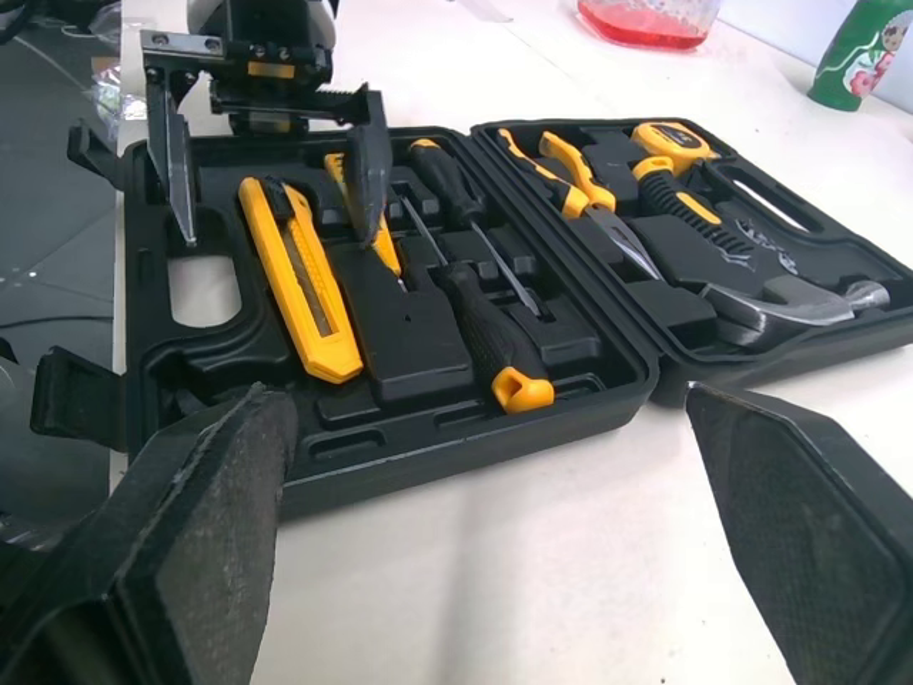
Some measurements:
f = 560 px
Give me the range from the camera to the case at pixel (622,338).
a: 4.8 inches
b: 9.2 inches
b
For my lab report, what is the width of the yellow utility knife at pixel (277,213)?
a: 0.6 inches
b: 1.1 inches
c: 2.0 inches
b
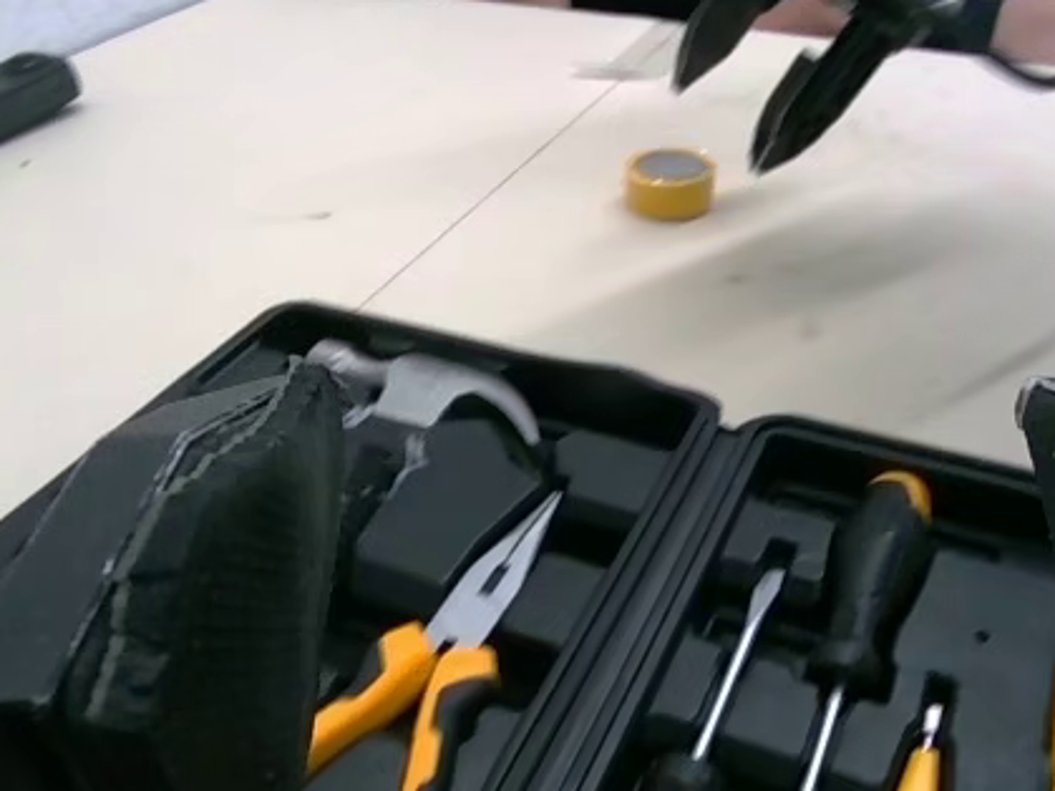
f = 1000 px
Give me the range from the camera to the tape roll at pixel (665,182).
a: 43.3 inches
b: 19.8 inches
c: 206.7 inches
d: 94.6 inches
b
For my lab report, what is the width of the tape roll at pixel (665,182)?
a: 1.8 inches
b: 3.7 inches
a
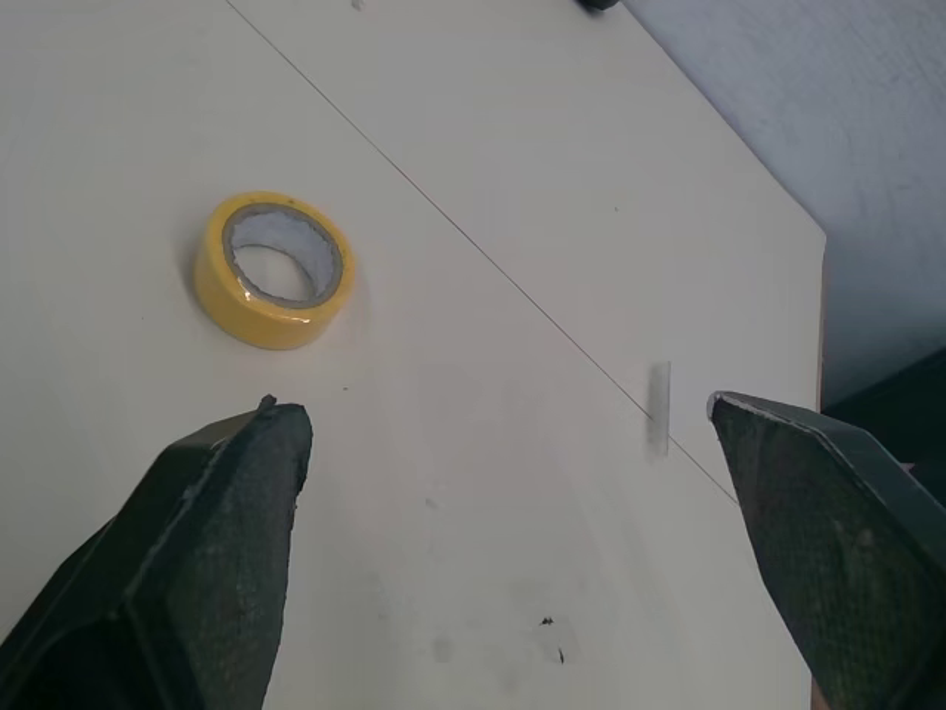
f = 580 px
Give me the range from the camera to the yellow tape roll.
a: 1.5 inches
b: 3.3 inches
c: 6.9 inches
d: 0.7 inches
c
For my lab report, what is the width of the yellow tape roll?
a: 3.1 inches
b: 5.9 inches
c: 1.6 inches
c
